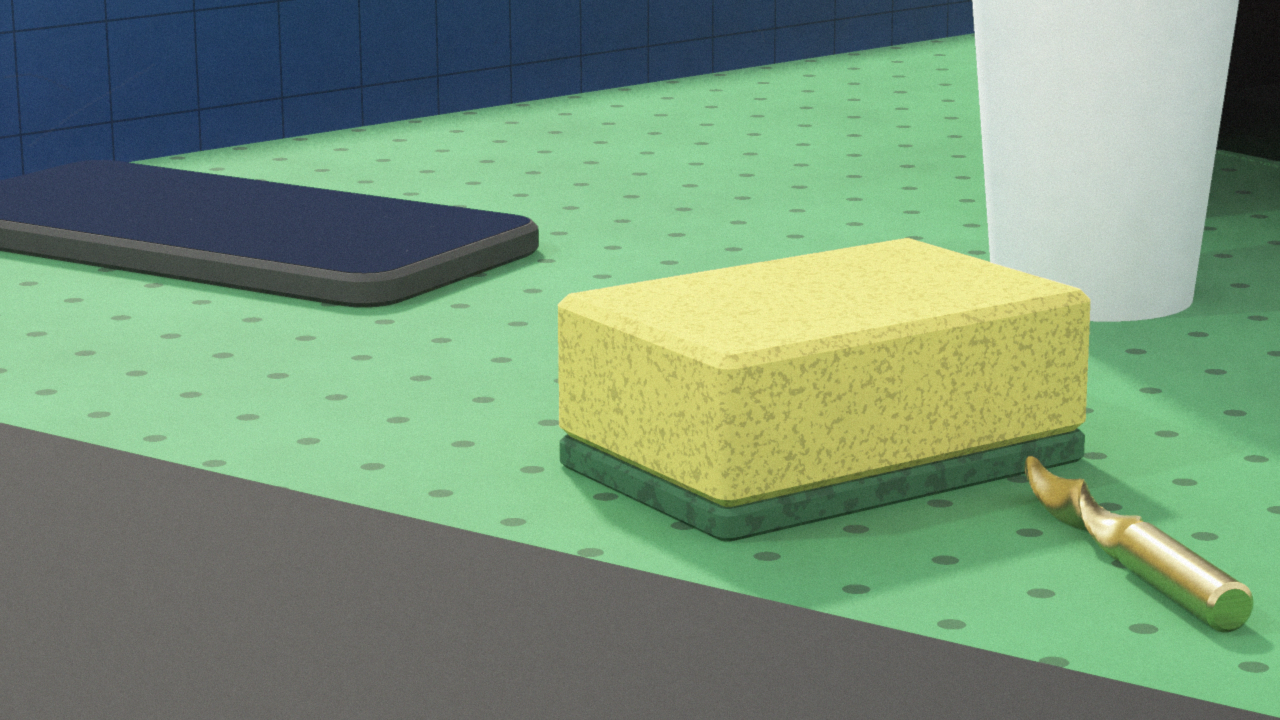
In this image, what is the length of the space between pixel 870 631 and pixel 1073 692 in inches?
1.39

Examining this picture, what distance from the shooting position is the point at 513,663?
1.297 feet

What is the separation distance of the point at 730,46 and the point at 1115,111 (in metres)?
0.503

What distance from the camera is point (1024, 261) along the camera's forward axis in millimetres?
629

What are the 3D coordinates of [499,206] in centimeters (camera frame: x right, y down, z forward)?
(-3.8, -4.1, 74.5)

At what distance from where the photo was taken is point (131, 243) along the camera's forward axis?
67.1 centimetres

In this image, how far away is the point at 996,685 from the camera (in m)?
0.387

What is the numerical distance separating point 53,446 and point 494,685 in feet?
0.465

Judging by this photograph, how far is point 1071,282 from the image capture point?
623 mm

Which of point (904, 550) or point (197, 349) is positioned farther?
point (197, 349)

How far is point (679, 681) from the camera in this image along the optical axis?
15.29 inches

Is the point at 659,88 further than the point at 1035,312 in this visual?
Yes

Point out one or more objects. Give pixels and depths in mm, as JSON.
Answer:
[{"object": "sponge", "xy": [820, 384], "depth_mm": 484}]

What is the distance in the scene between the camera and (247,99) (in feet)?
3.137

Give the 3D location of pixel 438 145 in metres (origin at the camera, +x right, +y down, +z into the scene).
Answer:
(-0.060, -0.064, 0.827)

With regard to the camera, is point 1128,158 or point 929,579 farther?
point 1128,158

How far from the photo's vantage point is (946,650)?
39.9cm
